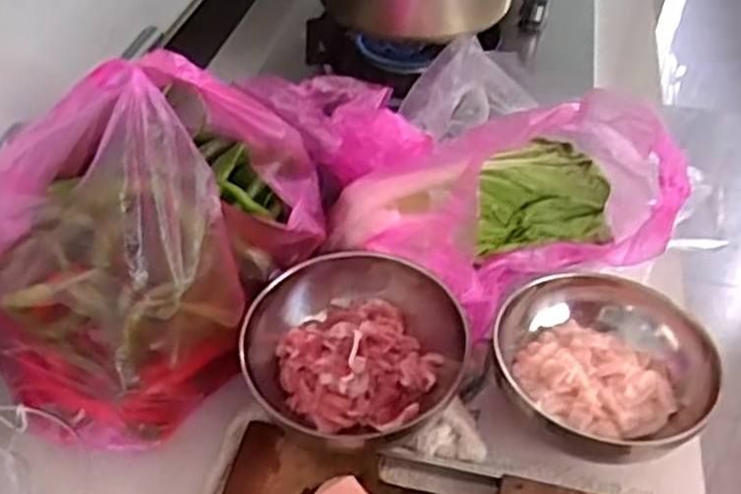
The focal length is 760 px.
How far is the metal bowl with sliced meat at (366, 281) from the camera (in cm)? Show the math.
Edges: (237, 345), (470, 345)
True size ≈ 18.0 cm
Size in pixels = 470 − 237 = 233 px
Depth = focal length × true size / size in pixels = 760 × 18.0 / 233 = 58.7 cm
